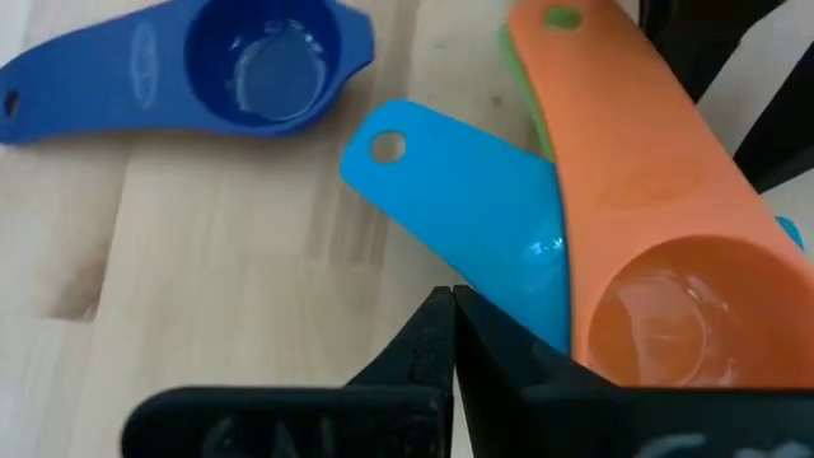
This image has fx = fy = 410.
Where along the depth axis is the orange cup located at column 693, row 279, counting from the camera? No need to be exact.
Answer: 99 mm.
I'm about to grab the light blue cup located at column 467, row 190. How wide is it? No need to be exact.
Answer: 33 mm.
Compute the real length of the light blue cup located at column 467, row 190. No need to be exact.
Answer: 65 mm.
